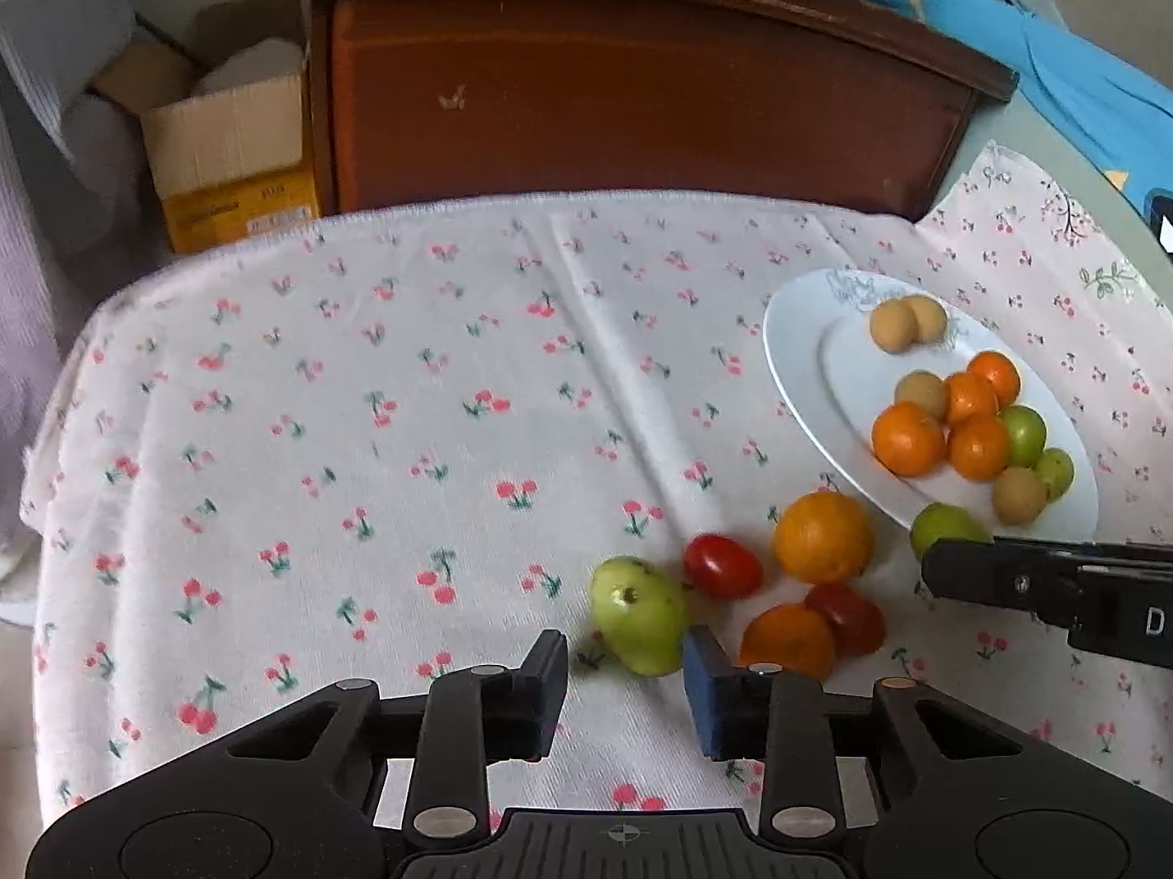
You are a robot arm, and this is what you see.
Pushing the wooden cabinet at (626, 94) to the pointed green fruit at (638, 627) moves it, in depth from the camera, closer
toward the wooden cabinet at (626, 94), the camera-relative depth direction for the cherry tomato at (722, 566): farther
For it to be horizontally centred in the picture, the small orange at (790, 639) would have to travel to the left.
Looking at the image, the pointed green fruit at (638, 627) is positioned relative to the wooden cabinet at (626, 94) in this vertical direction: down.
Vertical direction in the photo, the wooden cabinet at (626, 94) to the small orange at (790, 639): down.
